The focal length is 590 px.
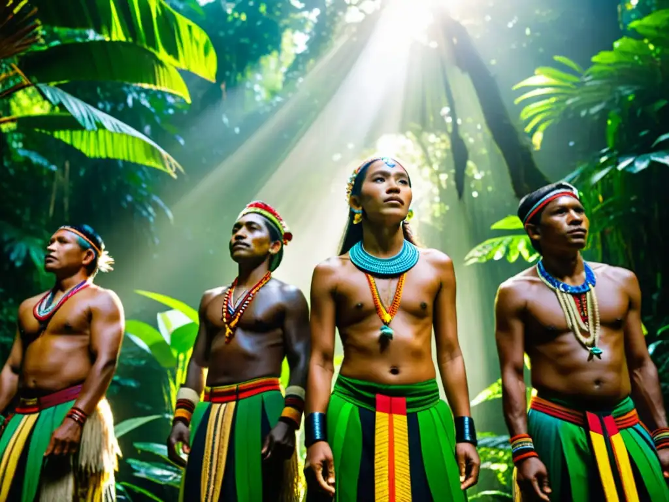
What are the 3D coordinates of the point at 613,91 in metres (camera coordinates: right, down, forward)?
(2.72, -1.56, 5.79)

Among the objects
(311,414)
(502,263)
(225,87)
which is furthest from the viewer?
(225,87)

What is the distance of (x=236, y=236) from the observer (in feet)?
10.8

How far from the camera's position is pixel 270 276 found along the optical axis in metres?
3.29

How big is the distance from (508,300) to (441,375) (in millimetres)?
512

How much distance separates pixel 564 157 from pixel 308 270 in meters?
9.51

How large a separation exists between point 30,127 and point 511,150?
503 cm

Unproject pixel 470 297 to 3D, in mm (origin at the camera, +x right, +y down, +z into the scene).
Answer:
(3089, 1064, 13539)

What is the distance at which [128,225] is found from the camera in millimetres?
10797

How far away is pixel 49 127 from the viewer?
17.4 feet

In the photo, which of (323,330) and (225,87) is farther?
(225,87)

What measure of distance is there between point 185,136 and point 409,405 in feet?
49.4

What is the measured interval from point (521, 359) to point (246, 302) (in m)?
1.39

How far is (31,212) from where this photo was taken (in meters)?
9.35

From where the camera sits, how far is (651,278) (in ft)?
18.4

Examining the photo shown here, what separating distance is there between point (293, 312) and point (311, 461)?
0.98 m

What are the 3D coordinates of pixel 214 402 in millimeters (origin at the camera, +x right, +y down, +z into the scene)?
(-597, 756, 2957)

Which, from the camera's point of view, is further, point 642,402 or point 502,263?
point 502,263

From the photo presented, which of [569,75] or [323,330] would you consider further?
[569,75]

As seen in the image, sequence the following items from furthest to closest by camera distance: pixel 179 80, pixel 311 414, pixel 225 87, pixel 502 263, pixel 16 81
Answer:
1. pixel 225 87
2. pixel 502 263
3. pixel 16 81
4. pixel 179 80
5. pixel 311 414

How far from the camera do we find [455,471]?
2.35 m

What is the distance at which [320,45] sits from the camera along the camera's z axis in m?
16.2

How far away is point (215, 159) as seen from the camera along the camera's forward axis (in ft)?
55.8
